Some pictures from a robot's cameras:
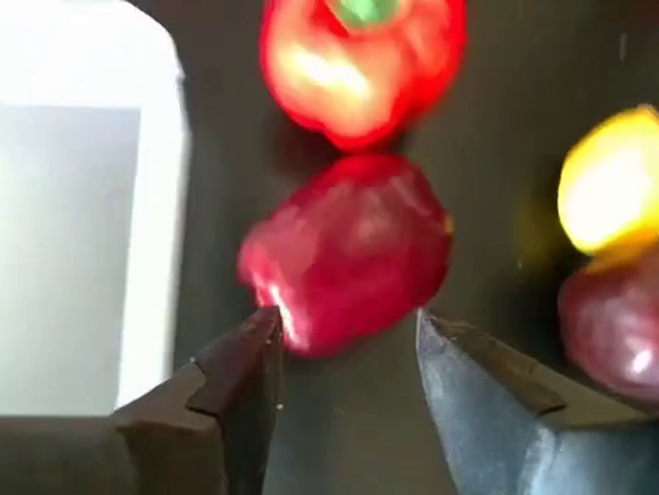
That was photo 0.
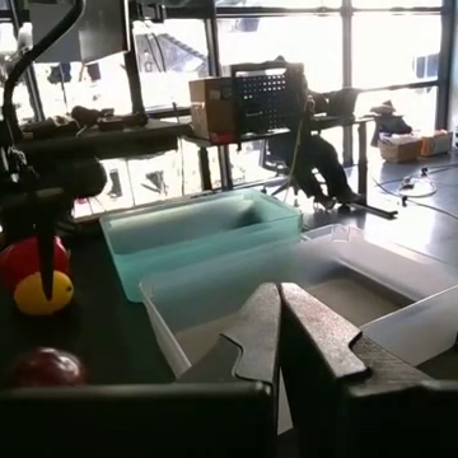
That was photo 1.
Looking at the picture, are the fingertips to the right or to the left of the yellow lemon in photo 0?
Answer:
left
